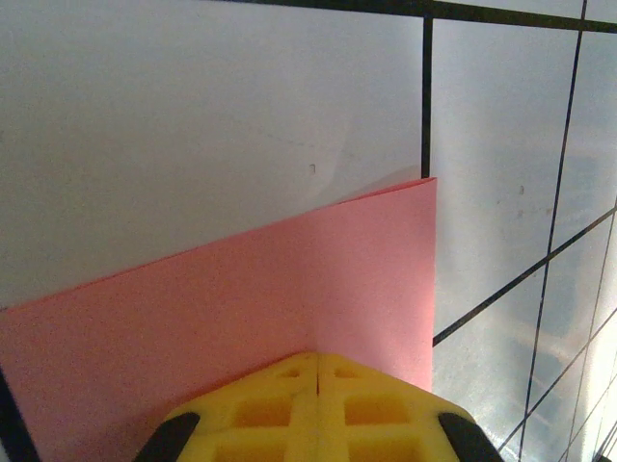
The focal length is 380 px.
depth check: the spot at [348, 240] vs the spot at [58, 368], which is farther
The spot at [348, 240]

is the spot at [242, 50] closer than 20 cm to the camera
Yes

How far from the spot at [58, 368] is the spot at [132, 19] in centimeters?
5.3 cm

Length of the straight line joining the spot at [471, 166] and the spot at [203, 231] in centimeters?
9.0 cm

